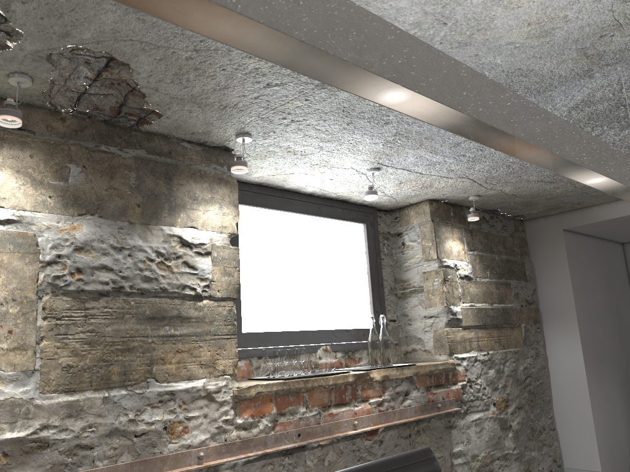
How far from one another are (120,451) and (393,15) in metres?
1.74

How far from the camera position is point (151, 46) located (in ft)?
5.52

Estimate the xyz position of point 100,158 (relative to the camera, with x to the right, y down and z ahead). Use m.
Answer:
(-0.84, -0.31, 2.14)

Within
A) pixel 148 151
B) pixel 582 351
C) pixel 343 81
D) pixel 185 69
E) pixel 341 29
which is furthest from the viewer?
pixel 582 351

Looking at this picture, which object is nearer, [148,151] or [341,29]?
[341,29]

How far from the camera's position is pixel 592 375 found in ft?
13.9

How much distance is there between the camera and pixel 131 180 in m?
2.21

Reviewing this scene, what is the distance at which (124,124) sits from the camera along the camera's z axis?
7.42 feet

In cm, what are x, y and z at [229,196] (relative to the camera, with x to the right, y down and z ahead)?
(-40, -18, 253)

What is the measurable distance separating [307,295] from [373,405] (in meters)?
0.75

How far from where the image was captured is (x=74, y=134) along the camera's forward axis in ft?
6.85

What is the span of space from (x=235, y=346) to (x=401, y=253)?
176 cm

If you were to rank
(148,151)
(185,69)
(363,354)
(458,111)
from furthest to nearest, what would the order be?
(363,354) > (148,151) > (185,69) > (458,111)

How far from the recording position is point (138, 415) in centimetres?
204

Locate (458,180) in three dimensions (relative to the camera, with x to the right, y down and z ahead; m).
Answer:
(0.87, -0.34, 3.33)

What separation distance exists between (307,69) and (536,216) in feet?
13.3

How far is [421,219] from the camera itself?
12.2ft

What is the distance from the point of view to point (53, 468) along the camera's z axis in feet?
5.96

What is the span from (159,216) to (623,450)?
4.17 meters

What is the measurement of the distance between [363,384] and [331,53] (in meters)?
2.35

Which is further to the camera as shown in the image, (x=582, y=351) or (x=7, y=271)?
(x=582, y=351)

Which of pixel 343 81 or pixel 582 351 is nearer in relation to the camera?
pixel 343 81

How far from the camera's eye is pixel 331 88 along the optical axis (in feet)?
6.67
